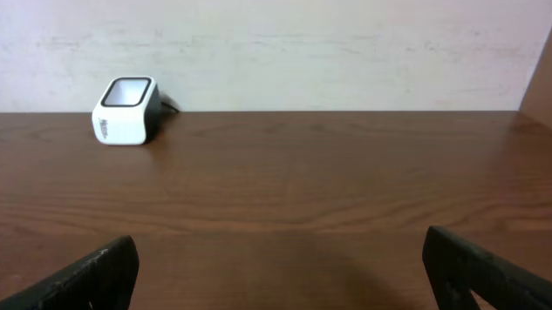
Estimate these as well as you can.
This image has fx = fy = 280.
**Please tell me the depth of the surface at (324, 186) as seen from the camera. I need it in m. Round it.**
0.39 m

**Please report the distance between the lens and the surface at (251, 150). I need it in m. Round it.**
0.47 m

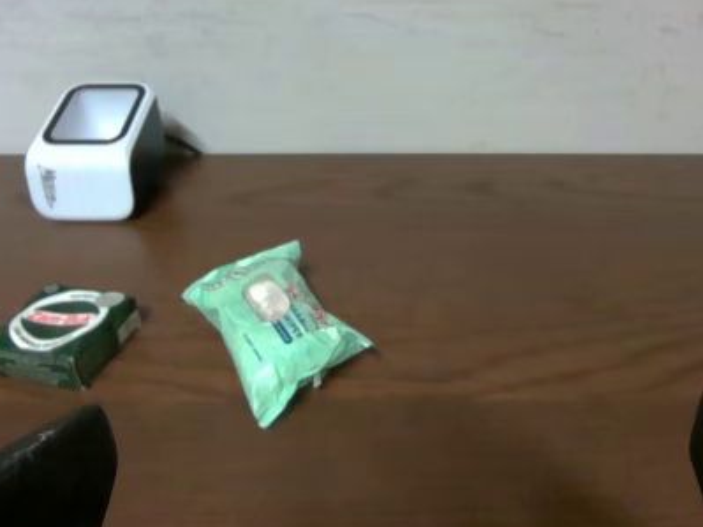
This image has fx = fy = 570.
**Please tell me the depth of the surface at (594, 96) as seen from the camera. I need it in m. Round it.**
0.56 m

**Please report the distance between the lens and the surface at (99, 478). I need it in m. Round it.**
0.09 m

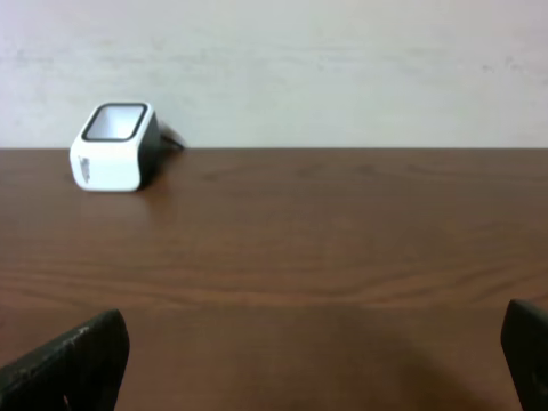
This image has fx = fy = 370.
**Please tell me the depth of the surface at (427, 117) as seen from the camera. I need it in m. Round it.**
0.57 m

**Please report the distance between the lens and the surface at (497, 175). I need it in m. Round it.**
0.51 m

